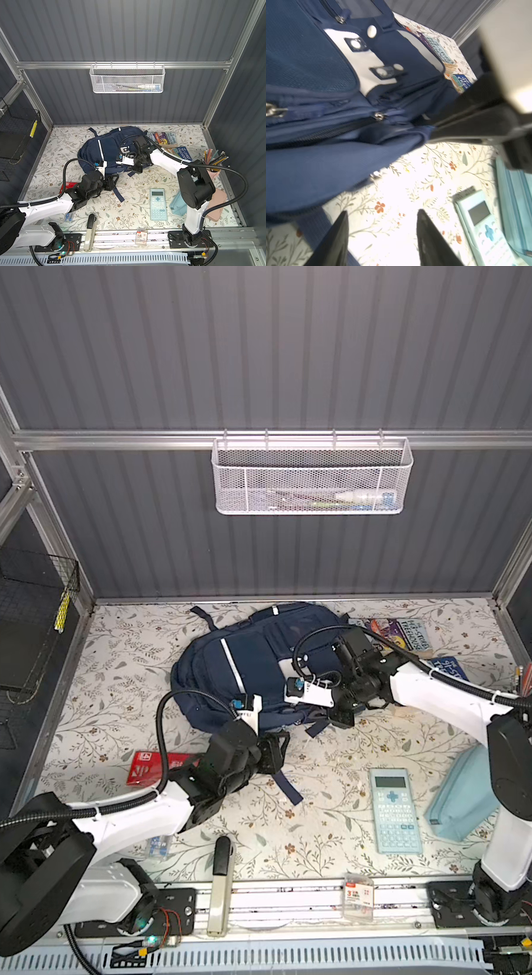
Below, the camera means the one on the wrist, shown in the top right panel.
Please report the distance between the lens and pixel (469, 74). Somewhere near 60.0 cm.
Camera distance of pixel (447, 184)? That's 28.2 cm.
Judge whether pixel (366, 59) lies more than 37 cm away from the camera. no
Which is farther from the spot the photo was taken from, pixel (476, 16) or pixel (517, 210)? Pixel (476, 16) is the more distant one.
